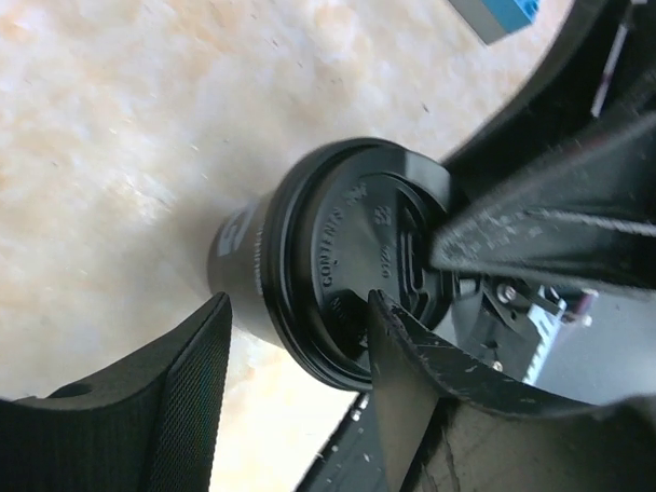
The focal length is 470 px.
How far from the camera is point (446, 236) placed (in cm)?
16.3

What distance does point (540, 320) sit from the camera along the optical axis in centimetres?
38.5

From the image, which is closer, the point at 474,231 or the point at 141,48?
the point at 474,231

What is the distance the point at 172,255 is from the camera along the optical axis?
0.22m

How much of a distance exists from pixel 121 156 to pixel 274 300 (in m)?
0.12

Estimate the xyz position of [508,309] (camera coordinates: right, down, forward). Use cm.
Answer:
(13.4, 4.7, 35.5)

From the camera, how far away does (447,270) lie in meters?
0.17

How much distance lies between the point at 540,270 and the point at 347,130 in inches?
6.12

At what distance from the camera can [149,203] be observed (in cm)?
21.1

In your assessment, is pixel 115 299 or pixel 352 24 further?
pixel 352 24

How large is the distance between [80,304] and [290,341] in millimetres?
108

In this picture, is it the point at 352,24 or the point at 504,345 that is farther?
the point at 504,345

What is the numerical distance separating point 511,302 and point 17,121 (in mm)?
331

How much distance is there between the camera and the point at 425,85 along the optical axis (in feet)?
1.10

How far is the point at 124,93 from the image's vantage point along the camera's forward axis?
208 millimetres

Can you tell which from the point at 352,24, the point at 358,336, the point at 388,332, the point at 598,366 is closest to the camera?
the point at 388,332

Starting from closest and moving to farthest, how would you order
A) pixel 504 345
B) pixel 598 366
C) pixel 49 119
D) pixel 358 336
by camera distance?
pixel 358 336 → pixel 49 119 → pixel 504 345 → pixel 598 366

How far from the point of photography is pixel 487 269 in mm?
170

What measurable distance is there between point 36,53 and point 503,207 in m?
0.20

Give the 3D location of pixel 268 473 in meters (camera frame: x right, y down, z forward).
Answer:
(-0.031, 0.116, 0.237)

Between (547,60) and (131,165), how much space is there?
185mm

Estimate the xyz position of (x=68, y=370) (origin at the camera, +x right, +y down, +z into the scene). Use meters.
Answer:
(-0.107, 0.052, 0.186)

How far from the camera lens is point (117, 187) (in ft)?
0.67
